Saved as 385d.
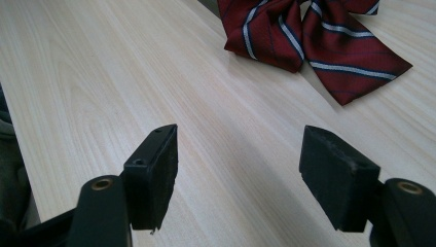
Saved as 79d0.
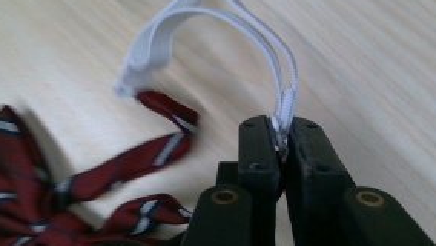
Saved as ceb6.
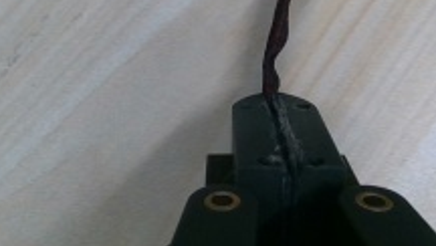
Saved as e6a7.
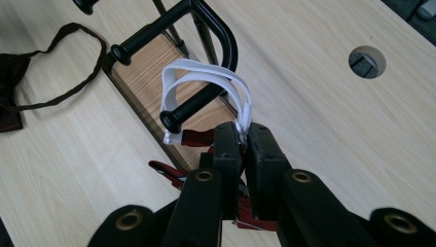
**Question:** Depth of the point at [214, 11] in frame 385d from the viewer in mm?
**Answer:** 229 mm, roughly.

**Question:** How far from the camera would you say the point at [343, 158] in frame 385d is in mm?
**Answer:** The point at [343, 158] in frame 385d sits about 71 mm away.

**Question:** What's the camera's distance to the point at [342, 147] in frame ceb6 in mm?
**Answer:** Approximately 113 mm.

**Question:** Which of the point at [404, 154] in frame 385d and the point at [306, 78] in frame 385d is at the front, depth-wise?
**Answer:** It looks like the point at [404, 154] in frame 385d is nearer.

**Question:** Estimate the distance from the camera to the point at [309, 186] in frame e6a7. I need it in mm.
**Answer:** Roughly 65 mm.

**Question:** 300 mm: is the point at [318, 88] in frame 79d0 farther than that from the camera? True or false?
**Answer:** false

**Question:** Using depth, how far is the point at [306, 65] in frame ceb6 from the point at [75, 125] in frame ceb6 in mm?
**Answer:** The distance is about 62 mm.

